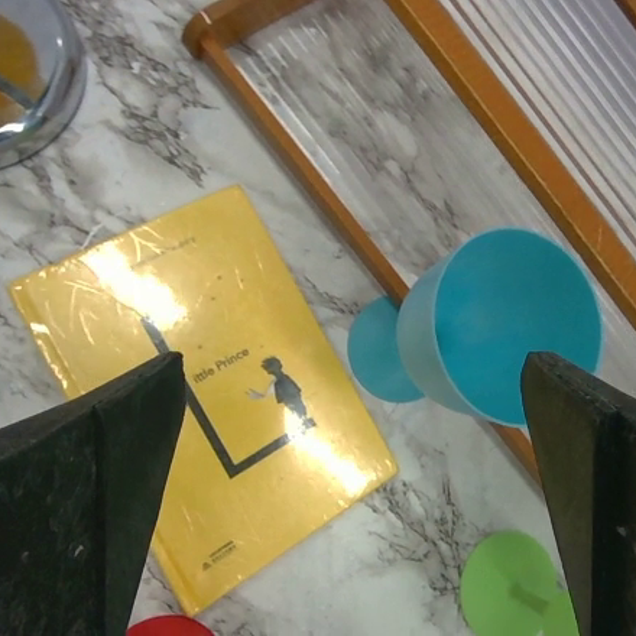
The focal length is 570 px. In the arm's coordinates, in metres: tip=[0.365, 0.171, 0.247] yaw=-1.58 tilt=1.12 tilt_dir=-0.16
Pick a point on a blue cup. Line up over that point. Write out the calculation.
Blue cup: at (508, 297)
Going straight down, the gripper lands at: (259, 395)
Error right in the image ≈ 0.110 m
Error up in the image ≈ 0.045 m
Image right, in the arm's axes = (cos(yaw), sin(yaw)) = (cos(-1.58), sin(-1.58)) = (-0.009, -1.000)
Image up, in the arm's axes = (-sin(yaw), cos(yaw)) = (1.000, -0.009)
Move = error right * image right + error up * image up = 0.110 * (-0.009, -1.000) + 0.045 * (1.000, -0.009) = (0.044, -0.110) m
Target = tip + move = (0.365, 0.171) + (0.044, -0.110) = (0.409, 0.061) m
Distance to move = sqrt(0.044^2 + (-0.110)^2) = 0.118 m
Lined up before moving (within 0.02 m)? 0.118 >= 0.02, so no
